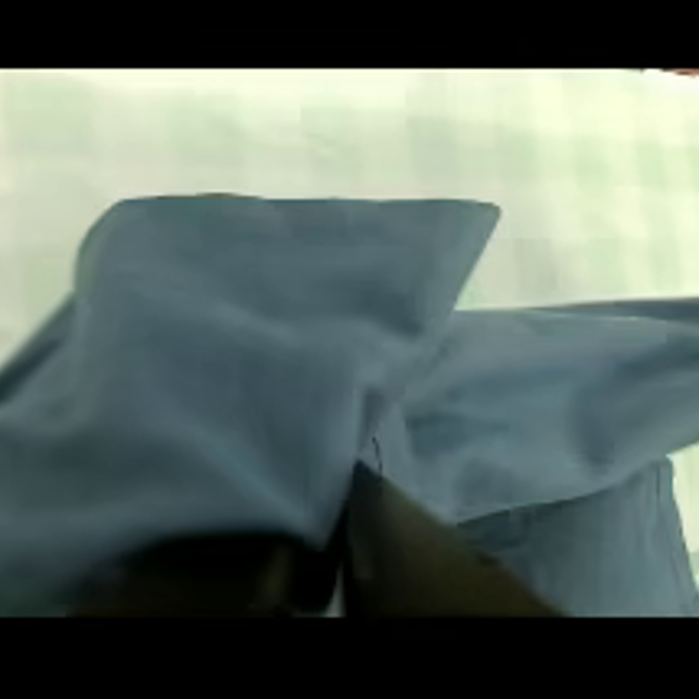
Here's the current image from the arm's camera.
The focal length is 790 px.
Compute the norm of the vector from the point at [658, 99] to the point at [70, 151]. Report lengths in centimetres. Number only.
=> 46.8
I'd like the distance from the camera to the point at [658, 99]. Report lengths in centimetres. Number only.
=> 61.9
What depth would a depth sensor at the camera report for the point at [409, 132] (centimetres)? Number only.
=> 46.5
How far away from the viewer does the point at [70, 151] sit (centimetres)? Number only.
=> 34.6
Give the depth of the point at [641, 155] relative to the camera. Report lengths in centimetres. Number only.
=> 59.6
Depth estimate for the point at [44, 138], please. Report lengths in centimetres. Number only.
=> 34.0
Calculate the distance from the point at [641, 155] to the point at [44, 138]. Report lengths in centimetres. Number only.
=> 43.9
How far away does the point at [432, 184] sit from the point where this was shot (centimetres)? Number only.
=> 46.9
